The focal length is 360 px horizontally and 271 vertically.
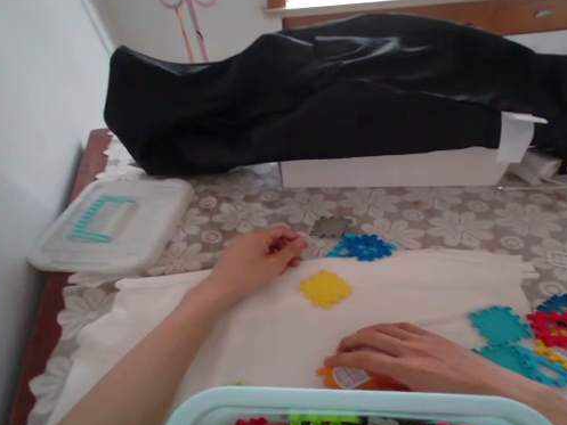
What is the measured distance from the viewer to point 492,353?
34.2 cm

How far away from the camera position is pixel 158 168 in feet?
2.04

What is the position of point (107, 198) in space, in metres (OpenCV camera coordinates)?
(-0.275, -0.025, 0.594)

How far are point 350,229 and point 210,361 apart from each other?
0.29m

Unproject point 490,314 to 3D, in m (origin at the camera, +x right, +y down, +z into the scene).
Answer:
(0.234, 0.153, 0.379)

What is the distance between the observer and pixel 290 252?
16.69 inches

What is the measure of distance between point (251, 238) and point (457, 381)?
0.27 m

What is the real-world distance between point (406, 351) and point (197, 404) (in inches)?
7.25

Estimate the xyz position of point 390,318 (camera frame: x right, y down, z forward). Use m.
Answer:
(0.122, 0.160, 0.388)

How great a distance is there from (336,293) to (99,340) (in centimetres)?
27.2

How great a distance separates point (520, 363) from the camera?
12.91 inches

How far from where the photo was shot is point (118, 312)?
1.325 ft

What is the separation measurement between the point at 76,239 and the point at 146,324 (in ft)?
0.74

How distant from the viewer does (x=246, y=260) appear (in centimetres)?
38.5

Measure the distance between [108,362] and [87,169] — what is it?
497 millimetres

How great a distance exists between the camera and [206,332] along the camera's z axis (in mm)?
352

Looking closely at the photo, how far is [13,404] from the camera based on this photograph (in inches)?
13.56

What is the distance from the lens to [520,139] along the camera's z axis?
0.47m
